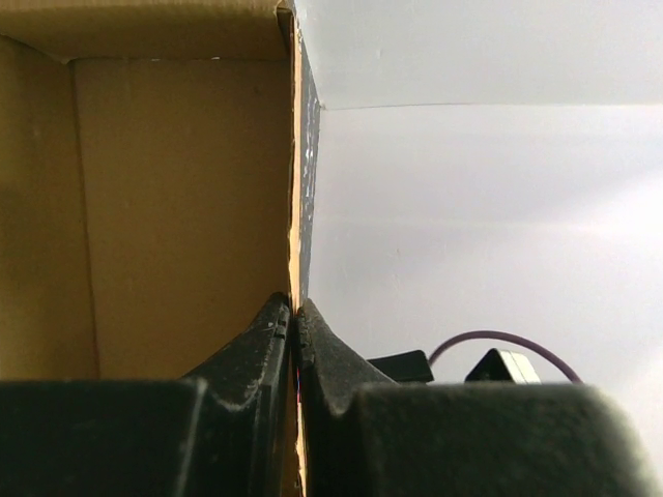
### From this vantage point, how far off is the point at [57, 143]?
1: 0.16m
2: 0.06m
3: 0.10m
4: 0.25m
1: 0.16m

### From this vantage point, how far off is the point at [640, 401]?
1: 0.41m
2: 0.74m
2: 0.74m

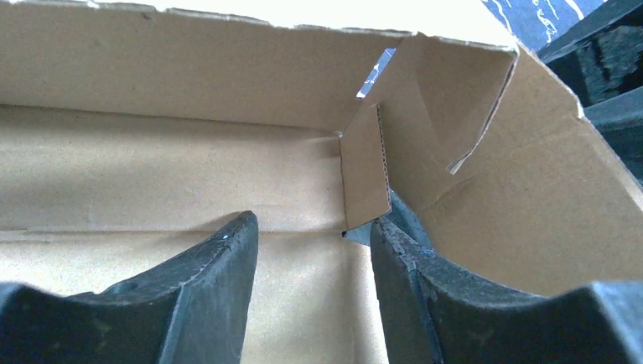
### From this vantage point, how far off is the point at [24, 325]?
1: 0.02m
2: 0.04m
2: 0.04m

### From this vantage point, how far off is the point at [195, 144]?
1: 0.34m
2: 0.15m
2: 0.15m

